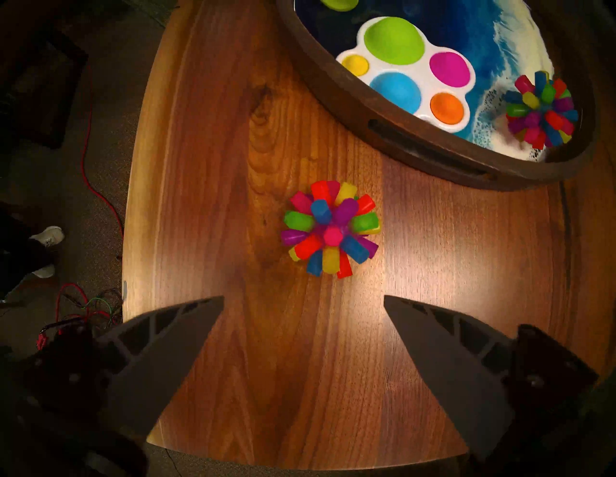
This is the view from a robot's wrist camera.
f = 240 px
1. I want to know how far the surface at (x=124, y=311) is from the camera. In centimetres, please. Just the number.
22.2
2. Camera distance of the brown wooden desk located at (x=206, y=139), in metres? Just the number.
0.226
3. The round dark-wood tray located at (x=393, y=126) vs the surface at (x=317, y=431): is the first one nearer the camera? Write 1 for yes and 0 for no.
1
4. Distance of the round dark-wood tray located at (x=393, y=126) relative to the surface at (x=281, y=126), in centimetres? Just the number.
10.7
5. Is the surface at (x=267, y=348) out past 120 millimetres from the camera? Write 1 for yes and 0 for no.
1
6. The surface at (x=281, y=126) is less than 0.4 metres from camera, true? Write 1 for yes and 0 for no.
1
